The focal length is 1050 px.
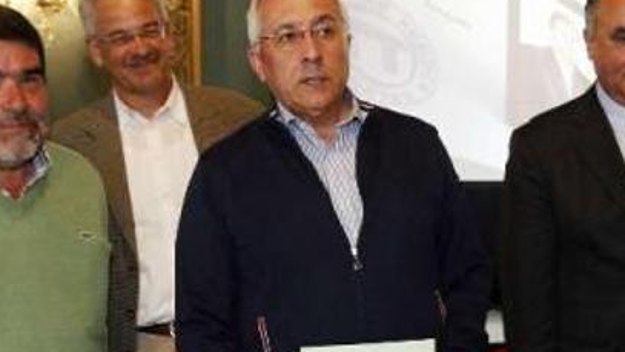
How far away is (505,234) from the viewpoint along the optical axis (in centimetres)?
222

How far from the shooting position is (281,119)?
75.7 inches

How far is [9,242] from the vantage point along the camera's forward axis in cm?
192

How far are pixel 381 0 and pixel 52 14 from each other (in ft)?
4.54

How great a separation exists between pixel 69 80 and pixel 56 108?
136 millimetres

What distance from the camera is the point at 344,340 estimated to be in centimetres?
180

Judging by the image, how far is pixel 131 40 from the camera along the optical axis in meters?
2.60

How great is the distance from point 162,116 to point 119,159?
0.55ft

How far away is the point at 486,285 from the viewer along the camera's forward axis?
77.6 inches

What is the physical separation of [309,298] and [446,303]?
293 mm

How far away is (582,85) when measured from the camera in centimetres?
394

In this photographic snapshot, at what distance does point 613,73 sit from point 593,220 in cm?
31

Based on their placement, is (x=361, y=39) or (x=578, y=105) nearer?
(x=578, y=105)

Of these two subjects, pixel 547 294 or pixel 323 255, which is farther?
pixel 547 294

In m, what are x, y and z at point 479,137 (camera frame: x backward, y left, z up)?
(-4.03, -0.64, 0.15)

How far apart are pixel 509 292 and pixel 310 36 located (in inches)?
28.7

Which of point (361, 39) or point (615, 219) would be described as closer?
point (615, 219)

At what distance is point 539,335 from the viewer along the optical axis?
7.01 ft

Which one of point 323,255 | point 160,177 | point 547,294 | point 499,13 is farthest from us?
point 499,13

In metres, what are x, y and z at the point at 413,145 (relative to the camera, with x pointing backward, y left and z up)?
(-1.96, -0.19, 0.06)

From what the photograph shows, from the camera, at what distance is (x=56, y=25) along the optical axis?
4557 millimetres

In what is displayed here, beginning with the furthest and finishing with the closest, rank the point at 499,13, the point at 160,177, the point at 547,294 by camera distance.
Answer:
the point at 499,13
the point at 160,177
the point at 547,294

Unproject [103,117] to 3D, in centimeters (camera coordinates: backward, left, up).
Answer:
(-264, 50, 14)
